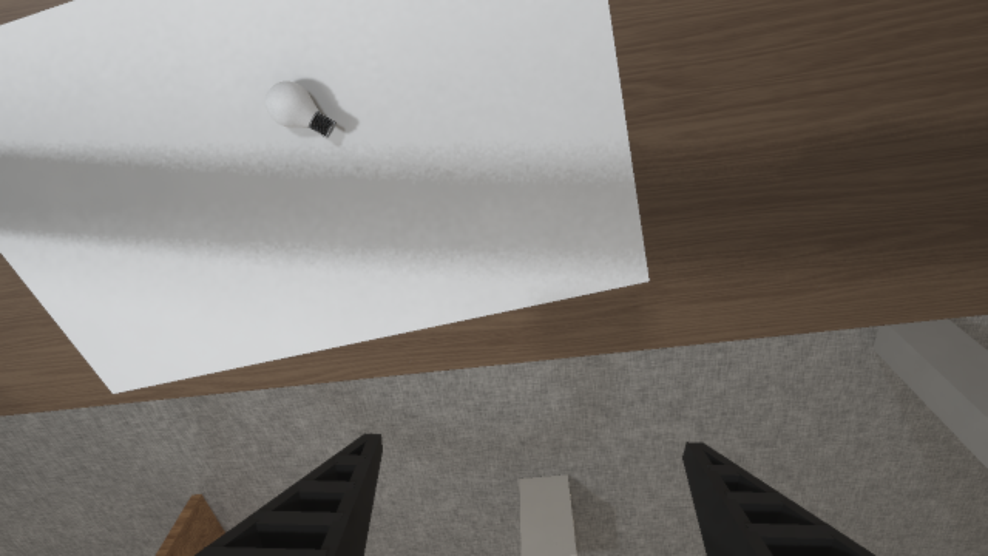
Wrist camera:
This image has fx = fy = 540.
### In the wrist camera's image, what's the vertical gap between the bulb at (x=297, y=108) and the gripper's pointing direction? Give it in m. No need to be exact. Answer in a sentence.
On the wrist cam picture, the bulb at (x=297, y=108) is away from where the fingers aim, vertically, by 0.02 meters up.

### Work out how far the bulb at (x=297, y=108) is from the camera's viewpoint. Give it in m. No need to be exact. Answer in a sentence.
In camera coordinates, the bulb at (x=297, y=108) has a depth of 0.31 meters.

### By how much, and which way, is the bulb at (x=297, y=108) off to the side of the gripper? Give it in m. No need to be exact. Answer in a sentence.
In the left-right direction, the bulb at (x=297, y=108) is displaced from the claw by 0.12 meters left.

